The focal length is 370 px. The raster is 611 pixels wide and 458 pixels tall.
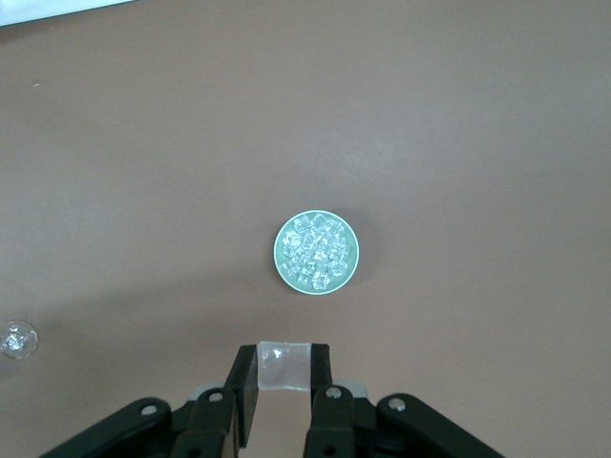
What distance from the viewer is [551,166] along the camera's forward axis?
61.3 cm

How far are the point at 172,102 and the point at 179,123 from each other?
1.45 inches

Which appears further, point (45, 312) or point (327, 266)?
point (45, 312)

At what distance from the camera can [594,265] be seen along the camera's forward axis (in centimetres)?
62.5

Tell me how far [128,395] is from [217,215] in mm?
366

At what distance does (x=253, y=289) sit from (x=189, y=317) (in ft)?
0.406

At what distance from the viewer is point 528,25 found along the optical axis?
59.5 centimetres

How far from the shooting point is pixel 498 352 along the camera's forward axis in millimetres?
640

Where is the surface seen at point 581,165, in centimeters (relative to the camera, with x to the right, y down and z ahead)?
(45.8, -10.9, 61.1)

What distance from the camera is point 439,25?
0.598 meters

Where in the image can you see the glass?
(17,340)

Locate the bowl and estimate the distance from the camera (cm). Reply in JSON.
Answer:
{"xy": [280, 251], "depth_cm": 59.6}

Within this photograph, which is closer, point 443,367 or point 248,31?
point 248,31

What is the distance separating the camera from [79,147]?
2.051 feet

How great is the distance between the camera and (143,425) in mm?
101

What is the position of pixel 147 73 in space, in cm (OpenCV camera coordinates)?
(-26.8, -26.2, 61.3)

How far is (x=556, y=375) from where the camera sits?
64.1cm

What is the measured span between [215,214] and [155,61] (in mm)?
273

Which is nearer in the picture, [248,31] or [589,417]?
[248,31]
